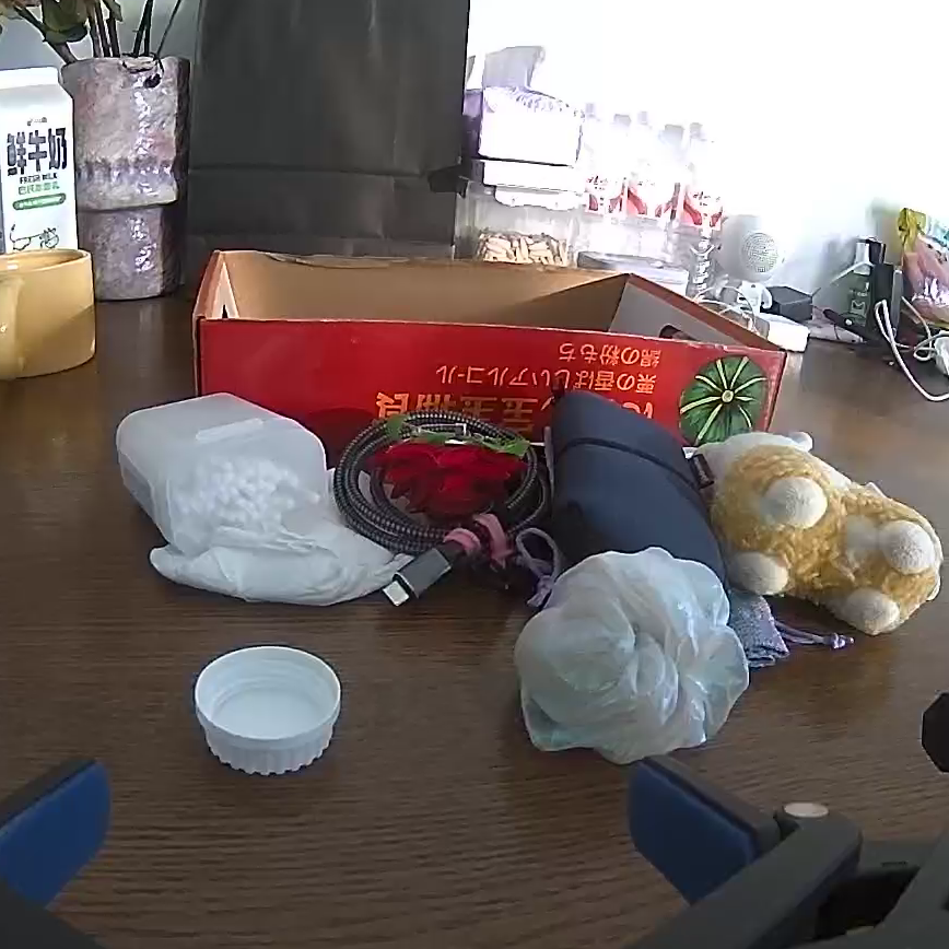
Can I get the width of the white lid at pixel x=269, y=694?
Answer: 41 mm
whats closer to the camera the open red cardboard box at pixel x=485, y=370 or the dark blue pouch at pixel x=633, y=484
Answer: the dark blue pouch
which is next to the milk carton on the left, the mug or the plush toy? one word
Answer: Mug
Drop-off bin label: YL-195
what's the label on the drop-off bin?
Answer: The drop-off bin label is YL-195.
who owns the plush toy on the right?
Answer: Can't tell who owns it from the photo.
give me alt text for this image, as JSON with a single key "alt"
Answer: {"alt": "Assorted items on a dark wooden table in front of an open cardboard box, with gripper fingers at the bottom edge"}
